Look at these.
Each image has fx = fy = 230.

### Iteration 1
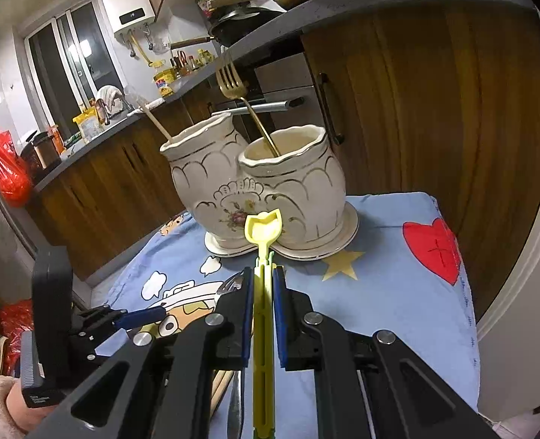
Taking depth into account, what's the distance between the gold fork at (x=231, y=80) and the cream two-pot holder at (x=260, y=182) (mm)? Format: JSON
{"estimate_mm": 131}

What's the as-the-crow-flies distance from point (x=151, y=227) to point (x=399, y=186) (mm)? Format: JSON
{"estimate_mm": 1396}

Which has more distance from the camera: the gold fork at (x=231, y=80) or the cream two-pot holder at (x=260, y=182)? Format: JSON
{"estimate": "gold fork"}


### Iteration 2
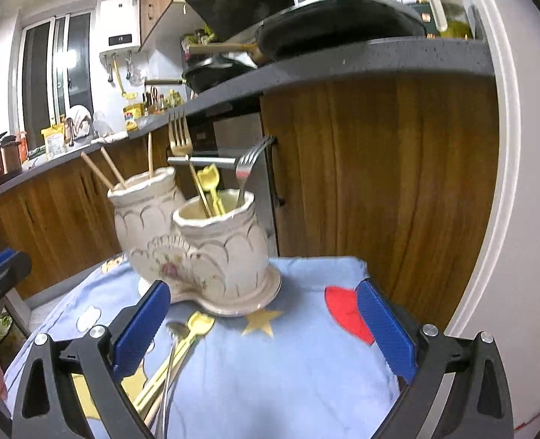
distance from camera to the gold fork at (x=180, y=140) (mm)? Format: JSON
{"estimate_mm": 256}


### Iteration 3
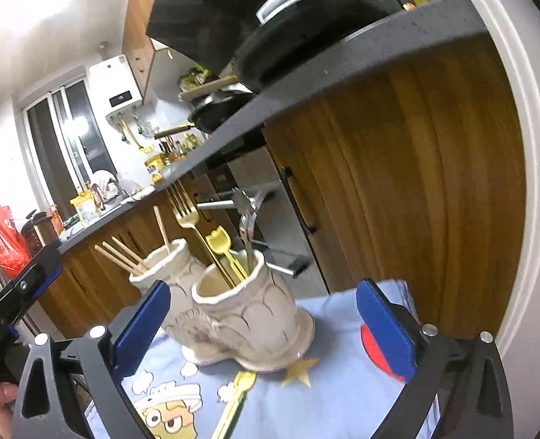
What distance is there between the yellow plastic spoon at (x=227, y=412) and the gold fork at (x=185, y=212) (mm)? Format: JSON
{"estimate_mm": 235}

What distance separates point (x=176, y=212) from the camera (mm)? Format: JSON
{"estimate_mm": 263}

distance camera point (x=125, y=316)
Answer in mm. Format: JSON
{"estimate_mm": 75}

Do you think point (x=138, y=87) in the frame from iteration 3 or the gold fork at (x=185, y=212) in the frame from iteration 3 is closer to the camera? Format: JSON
{"estimate": "gold fork at (x=185, y=212) in the frame from iteration 3"}

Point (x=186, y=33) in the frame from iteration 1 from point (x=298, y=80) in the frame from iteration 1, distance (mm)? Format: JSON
{"estimate_mm": 1488}

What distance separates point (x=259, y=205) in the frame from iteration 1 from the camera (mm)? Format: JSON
{"estimate_mm": 199}

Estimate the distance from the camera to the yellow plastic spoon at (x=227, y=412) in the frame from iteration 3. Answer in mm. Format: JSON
{"estimate_mm": 176}

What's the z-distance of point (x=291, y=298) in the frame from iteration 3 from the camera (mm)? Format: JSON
{"estimate_mm": 220}

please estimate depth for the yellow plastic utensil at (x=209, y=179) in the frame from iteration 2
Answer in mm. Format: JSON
{"estimate_mm": 245}

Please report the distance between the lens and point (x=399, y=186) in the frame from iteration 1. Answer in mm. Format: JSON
{"estimate_mm": 387}

